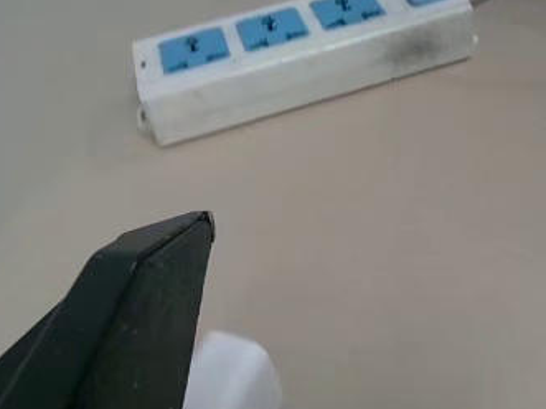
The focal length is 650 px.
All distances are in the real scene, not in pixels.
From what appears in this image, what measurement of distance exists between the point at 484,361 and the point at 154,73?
20.4 cm

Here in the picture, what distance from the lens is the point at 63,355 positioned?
0.216 feet

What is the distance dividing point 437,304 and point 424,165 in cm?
7.8

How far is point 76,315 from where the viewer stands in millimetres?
70

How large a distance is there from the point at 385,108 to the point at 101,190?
146 mm

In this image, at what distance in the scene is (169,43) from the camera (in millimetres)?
338

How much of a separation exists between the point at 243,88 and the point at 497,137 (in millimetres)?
124

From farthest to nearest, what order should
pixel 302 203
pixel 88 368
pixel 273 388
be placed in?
1. pixel 302 203
2. pixel 273 388
3. pixel 88 368

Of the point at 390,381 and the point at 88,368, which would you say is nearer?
the point at 88,368

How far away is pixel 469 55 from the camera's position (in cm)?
33.3

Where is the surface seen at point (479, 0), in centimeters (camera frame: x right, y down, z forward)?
(12.4, -12.3, 37.6)

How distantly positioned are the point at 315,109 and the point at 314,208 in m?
0.070

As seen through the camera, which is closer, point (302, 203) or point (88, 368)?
point (88, 368)

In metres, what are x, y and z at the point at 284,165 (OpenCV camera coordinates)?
(0.006, -0.019, 0.316)

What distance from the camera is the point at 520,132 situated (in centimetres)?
29.5

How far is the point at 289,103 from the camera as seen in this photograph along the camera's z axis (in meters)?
0.328

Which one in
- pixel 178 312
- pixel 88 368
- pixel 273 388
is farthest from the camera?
pixel 273 388

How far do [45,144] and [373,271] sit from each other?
19.7 cm

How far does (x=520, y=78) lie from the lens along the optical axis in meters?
0.322

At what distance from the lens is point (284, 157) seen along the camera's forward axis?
0.319 metres

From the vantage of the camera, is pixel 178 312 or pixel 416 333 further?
pixel 416 333

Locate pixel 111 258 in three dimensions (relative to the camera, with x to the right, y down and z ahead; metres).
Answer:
(-0.019, 0.006, 0.079)

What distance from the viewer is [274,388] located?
220 mm
